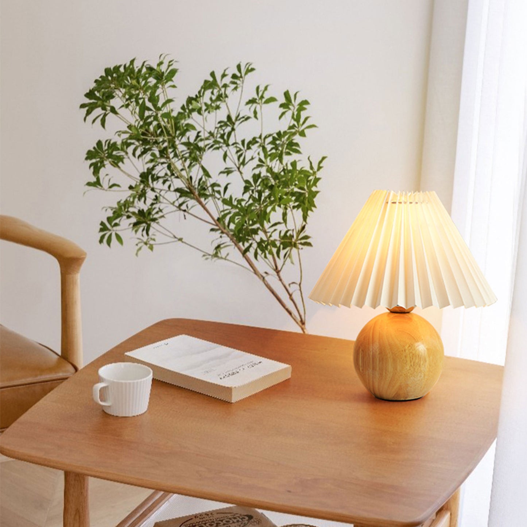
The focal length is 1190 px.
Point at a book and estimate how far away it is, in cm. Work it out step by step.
Pixel: (210, 368)
Edge pixels: (125, 353), (287, 377)
Size in the image = √((287 − 125)² + (377 − 353)²) = 164 px
Physical size ≈ 26.8 cm
Distance = focal length × physical size / size in the image = 1190 × 26.8 / 164 = 194.5 cm
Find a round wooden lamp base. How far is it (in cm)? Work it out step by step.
Pixel: (398, 356)
Edge pixels: (391, 311), (407, 399)
Size in the image = √((407 − 391)² + (399 − 311)²) = 89 px
Physical size ≈ 14.0 cm
Distance = focal length × physical size / size in the image = 1190 × 14.0 / 89 = 187.2 cm
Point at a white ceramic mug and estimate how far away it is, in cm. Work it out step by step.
Pixel: (124, 389)
Edge pixels: (93, 399), (151, 378)
Size in the image = √((151 − 93)² + (399 − 378)²) = 62 px
Physical size ≈ 9.3 cm
Distance = focal length × physical size / size in the image = 1190 × 9.3 / 62 = 178.5 cm
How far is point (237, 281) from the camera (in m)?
2.879
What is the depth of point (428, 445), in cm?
174.4
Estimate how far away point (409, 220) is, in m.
1.855
